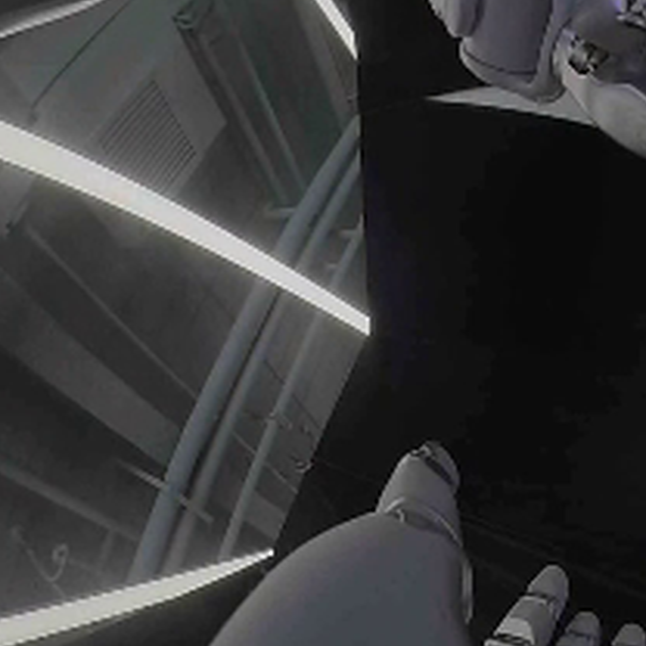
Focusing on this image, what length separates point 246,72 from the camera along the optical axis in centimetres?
274.8

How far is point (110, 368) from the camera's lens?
2.08 meters

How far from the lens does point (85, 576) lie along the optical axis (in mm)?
1878

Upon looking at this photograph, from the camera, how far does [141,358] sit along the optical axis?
2.19 m

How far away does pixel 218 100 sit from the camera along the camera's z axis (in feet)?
8.90

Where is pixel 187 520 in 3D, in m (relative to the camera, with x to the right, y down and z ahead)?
(-0.721, 0.765, 2.009)

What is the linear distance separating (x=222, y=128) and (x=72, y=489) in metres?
1.92

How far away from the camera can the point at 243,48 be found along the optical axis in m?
2.71

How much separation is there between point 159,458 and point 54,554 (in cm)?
70.1

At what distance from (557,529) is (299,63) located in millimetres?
2860

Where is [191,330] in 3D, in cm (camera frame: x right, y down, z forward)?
(-74.8, 1.1, 238.3)

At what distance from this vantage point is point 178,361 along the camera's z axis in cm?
232.6

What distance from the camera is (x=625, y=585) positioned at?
808 mm

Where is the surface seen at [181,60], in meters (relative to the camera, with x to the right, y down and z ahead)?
(-0.909, -1.356, 2.551)

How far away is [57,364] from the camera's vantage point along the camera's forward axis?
1.91 meters
